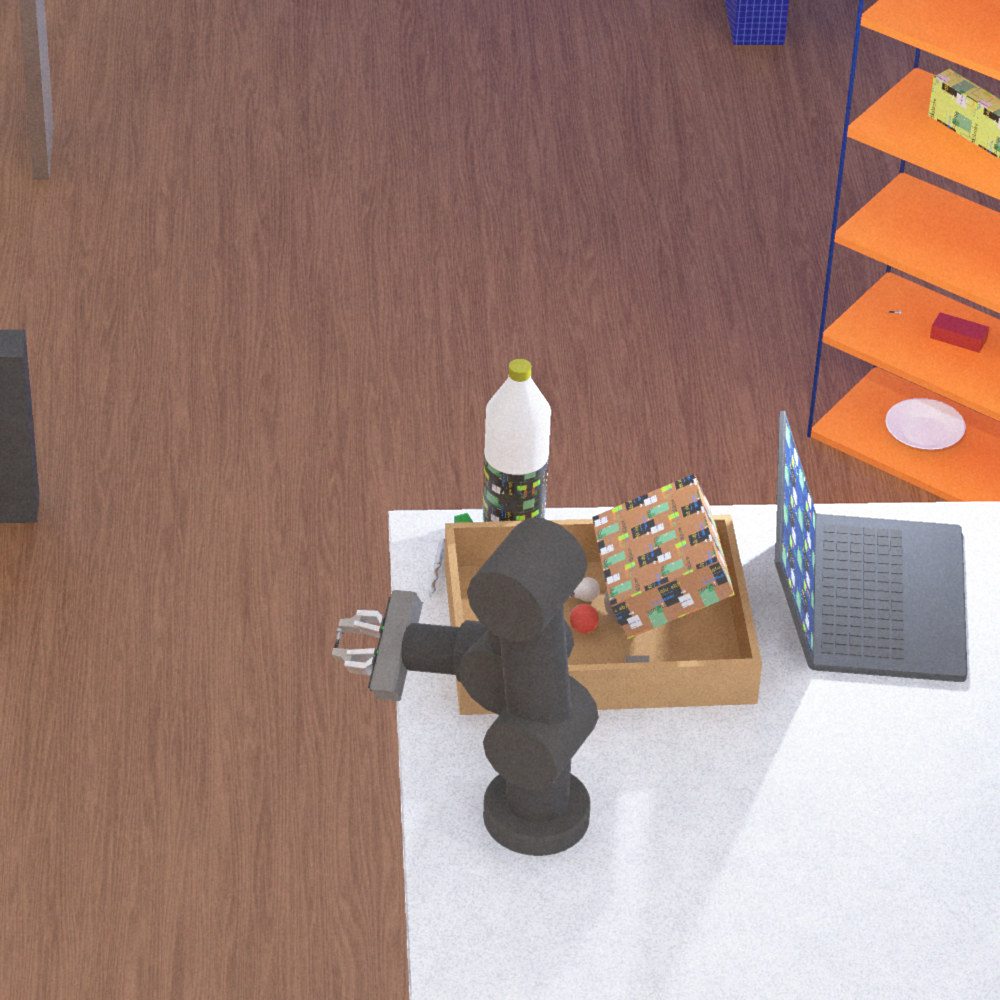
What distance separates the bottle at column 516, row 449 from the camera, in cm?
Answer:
approx. 441 cm
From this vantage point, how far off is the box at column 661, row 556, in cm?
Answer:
approx. 431 cm
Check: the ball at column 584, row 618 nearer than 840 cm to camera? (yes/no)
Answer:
yes
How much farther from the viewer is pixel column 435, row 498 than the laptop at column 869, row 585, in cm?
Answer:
approx. 141 cm
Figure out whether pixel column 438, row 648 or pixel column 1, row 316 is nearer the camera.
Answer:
pixel column 438, row 648
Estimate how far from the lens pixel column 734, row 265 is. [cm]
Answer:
approx. 647 cm
